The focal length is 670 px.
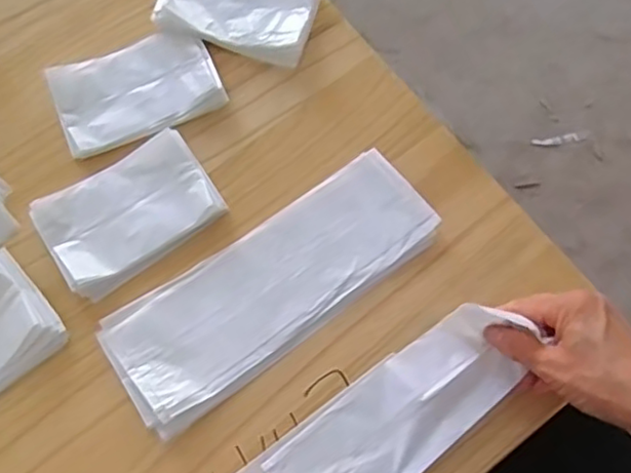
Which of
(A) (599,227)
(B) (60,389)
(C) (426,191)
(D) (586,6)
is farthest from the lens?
(D) (586,6)

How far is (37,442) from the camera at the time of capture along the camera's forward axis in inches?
18.36

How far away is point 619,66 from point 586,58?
0.05m

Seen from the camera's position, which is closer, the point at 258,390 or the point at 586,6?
the point at 258,390

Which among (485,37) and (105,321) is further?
(485,37)

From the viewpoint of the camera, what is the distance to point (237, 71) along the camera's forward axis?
55.8 centimetres

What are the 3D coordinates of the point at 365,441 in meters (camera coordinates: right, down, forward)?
(0.035, 0.143, 0.466)

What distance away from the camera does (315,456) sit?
464 mm

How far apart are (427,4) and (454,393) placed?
80.4 cm

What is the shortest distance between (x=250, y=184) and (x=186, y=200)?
0.05m

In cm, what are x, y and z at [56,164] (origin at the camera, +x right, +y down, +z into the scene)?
(-20.7, -5.7, 53.3)

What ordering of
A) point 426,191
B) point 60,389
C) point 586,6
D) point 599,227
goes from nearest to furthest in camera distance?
point 60,389
point 426,191
point 599,227
point 586,6

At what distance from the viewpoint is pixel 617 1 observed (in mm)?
1112

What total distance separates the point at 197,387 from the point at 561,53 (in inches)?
35.32

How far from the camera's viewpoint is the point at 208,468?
463 mm

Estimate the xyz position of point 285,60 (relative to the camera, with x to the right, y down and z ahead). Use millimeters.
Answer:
(-25, -146, 553)

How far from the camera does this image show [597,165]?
104.3cm

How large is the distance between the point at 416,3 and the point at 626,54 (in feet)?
1.15

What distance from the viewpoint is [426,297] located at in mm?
505

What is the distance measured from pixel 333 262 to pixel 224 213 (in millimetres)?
95

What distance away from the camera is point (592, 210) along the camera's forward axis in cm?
102.2

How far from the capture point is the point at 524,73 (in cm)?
108.0

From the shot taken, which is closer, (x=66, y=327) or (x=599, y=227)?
(x=66, y=327)
